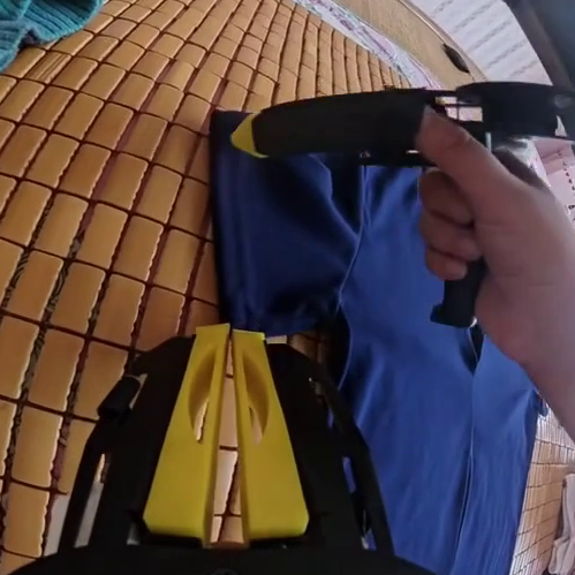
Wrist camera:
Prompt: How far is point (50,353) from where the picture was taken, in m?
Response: 0.165 m.

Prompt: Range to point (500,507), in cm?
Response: 39.6 cm.

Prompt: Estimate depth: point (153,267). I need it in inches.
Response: 8.7 in.

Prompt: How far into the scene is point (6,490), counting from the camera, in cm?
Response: 12.1 cm.

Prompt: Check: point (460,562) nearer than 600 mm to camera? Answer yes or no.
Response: Yes.

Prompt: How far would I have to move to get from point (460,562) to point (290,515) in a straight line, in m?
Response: 0.488 m.

